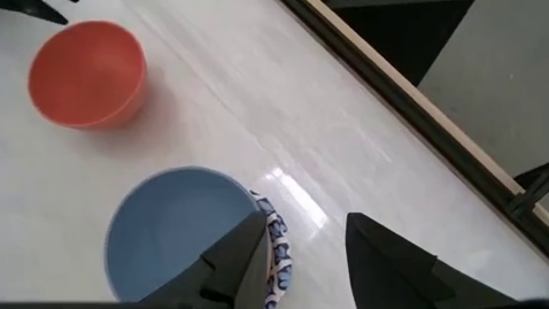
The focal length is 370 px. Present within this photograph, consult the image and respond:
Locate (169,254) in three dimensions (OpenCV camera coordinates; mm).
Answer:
(-115, 109, 402)

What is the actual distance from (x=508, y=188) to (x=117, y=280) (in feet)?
1.457

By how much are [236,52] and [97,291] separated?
0.371m

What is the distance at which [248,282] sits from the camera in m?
0.076

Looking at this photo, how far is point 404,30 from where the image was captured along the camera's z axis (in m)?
1.000

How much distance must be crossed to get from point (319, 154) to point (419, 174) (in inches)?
5.02

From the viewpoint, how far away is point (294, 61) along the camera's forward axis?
0.543 m

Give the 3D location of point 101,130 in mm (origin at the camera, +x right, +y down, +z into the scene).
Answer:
(-222, -31, 475)

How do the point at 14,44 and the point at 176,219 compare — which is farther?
the point at 14,44

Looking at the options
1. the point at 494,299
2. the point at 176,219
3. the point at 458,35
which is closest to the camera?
the point at 494,299

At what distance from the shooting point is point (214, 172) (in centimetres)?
36.2

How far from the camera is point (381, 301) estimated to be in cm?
7.9

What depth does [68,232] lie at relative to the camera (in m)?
0.472

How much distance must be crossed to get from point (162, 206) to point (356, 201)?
23.2cm

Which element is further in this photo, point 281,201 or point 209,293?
point 281,201

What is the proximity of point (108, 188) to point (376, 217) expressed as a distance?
0.348 metres

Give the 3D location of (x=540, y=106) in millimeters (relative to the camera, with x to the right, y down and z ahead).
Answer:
(1026, -185, 1452)

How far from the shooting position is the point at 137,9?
59.4 centimetres

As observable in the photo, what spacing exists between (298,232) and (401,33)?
30.06 inches

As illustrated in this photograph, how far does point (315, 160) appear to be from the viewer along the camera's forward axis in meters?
0.487

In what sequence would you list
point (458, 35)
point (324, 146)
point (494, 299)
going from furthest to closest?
point (458, 35), point (324, 146), point (494, 299)

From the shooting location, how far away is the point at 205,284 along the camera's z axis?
64mm

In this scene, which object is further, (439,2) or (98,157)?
(439,2)
